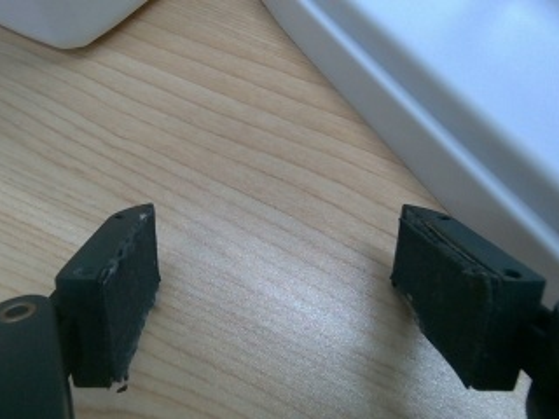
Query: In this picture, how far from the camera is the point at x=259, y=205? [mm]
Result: 120 millimetres.
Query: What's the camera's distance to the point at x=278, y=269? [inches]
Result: 4.3 inches.
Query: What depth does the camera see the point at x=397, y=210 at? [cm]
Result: 12.3 centimetres.
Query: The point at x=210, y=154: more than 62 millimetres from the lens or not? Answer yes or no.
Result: Yes.
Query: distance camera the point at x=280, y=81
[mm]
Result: 147 millimetres.
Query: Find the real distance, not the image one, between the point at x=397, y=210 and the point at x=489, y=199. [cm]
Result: 2.5 centimetres.
